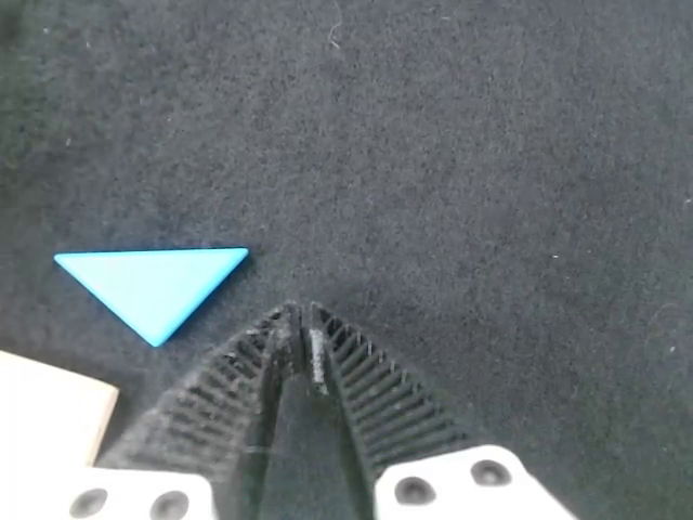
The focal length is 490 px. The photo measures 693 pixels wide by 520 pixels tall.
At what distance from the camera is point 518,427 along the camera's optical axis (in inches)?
5.80

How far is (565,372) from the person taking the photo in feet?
0.50

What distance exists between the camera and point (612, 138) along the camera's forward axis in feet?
0.52

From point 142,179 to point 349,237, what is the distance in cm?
5.9

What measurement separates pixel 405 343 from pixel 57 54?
12.5cm

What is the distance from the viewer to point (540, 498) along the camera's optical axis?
0.254 feet

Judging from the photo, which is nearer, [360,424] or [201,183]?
[360,424]

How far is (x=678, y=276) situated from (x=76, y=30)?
19.6cm

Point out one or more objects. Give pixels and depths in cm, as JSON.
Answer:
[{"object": "blue triangle", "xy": [153, 284], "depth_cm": 12.6}]

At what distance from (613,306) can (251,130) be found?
0.12m

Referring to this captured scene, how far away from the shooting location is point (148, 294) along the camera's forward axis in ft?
0.41

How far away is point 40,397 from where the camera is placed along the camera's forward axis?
0.403 feet

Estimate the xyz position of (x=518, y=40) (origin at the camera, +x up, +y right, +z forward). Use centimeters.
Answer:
(7.0, 5.1, 15.5)

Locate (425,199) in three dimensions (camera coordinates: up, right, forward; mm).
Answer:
(18, 21, 147)

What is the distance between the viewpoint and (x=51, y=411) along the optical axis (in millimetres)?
123

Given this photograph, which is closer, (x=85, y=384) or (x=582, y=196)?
(x=85, y=384)

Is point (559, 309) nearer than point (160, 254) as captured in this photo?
No

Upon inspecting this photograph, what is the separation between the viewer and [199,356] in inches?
5.24
